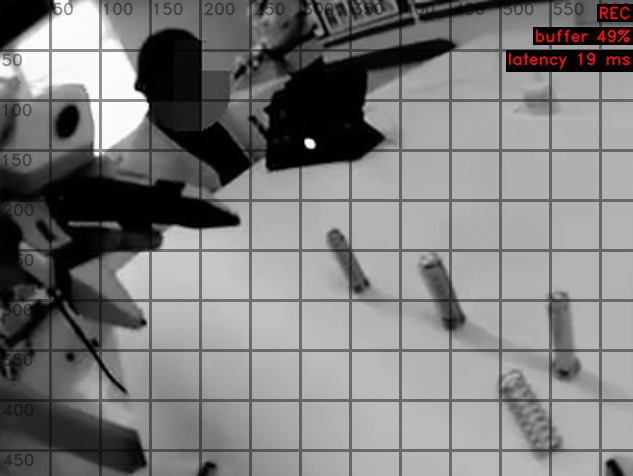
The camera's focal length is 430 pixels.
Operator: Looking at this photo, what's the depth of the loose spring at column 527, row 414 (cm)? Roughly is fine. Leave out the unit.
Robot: 18
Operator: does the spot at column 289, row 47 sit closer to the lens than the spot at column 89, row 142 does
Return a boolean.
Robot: false
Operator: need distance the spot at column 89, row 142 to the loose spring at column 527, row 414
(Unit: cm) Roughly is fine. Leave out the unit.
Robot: 32
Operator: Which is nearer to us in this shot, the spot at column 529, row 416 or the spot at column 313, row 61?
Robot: spot at column 529, row 416
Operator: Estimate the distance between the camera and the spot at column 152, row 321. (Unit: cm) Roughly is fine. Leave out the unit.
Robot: 49
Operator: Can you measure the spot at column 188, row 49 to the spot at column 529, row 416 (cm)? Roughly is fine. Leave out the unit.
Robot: 96
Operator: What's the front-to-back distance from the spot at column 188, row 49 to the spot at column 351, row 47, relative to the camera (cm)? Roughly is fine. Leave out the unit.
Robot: 253
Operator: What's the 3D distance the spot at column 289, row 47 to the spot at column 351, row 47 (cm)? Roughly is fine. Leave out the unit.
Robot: 123
